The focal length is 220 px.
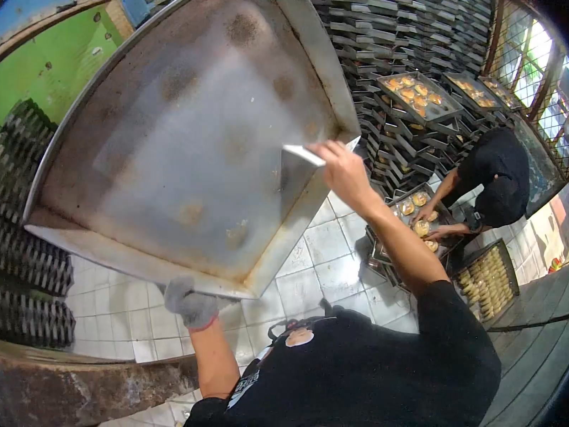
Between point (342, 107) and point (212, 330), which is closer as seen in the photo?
point (212, 330)

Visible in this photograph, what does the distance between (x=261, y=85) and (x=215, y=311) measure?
0.38 meters

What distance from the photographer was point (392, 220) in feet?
1.22

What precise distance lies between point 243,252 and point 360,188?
0.26 metres

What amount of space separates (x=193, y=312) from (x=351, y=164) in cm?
35.7

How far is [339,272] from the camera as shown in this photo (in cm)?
152.0

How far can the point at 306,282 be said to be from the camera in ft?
4.97

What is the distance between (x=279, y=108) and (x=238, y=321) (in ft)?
5.01

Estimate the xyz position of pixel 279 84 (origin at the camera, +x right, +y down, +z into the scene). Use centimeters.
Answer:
(-0.6, -22.2, 33.4)

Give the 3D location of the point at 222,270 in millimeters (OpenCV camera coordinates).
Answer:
(-118, 109, 408)

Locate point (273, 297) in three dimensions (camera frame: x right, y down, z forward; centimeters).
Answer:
(-7.4, 57.3, 144.8)

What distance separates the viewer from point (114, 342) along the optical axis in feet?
4.73

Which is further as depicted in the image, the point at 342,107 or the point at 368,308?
the point at 368,308

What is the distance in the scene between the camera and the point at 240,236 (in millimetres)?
410

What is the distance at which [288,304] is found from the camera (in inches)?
58.87

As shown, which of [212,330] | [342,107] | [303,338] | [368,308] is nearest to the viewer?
[212,330]

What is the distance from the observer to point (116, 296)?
1.67 metres

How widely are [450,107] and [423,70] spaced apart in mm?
648

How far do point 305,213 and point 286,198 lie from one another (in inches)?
2.05

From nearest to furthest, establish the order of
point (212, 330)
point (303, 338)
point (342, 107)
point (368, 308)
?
point (212, 330), point (303, 338), point (342, 107), point (368, 308)

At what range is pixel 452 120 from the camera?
1.01 metres

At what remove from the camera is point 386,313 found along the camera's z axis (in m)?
1.30
